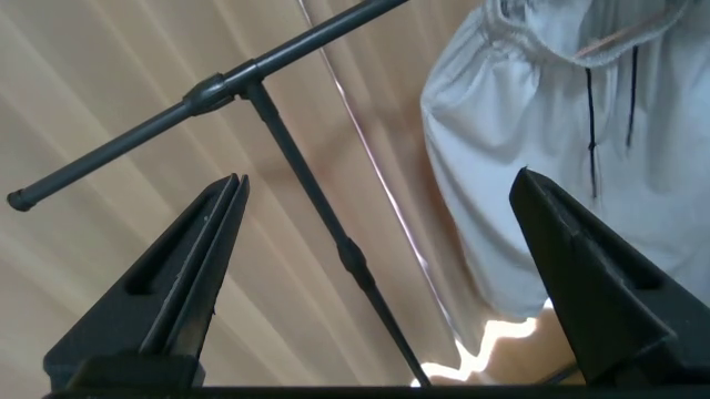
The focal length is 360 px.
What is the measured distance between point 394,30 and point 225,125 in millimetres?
339

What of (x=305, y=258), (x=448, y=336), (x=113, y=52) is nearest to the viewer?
(x=113, y=52)

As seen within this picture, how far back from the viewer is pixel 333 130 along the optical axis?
26.71 inches

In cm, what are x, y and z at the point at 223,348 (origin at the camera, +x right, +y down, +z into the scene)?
(-29.5, 34.6, 83.3)

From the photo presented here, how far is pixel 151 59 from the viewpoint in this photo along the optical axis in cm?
55.5

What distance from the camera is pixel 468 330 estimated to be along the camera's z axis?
1.073 metres

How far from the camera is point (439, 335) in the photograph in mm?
1025

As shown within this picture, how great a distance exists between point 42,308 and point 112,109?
416 mm

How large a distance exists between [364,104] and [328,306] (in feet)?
1.541

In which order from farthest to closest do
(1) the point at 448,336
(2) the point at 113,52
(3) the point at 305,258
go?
(1) the point at 448,336 > (3) the point at 305,258 > (2) the point at 113,52

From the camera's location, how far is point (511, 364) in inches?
44.50

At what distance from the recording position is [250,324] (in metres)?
0.818

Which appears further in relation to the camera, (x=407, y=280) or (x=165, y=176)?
(x=407, y=280)

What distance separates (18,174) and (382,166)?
61.4 centimetres

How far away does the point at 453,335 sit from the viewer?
3.441 feet

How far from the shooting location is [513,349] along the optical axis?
1.150 metres

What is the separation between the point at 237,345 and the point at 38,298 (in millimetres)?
393

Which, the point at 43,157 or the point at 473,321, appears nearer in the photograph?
the point at 43,157

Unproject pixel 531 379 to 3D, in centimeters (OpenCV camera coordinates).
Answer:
(55.2, 55.0, 109.0)

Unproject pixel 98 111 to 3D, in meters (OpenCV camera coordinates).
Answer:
(-0.398, -0.139, 0.566)

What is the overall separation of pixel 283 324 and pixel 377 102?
54.5 centimetres

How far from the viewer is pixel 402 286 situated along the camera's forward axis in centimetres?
90.0

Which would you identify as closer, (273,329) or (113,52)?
(113,52)
